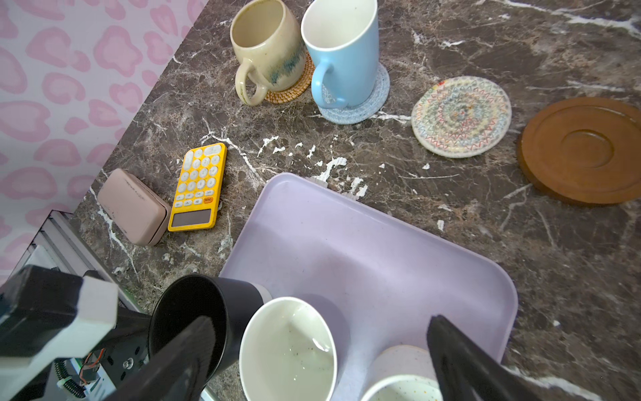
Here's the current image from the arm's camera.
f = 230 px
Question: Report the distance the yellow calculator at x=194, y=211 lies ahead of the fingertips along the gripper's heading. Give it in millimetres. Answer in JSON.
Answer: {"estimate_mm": 247}

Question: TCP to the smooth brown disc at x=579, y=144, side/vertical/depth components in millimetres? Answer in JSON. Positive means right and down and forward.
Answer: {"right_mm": 270, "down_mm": -32, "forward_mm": 165}

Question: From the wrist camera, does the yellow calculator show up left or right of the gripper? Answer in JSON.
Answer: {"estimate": "left"}

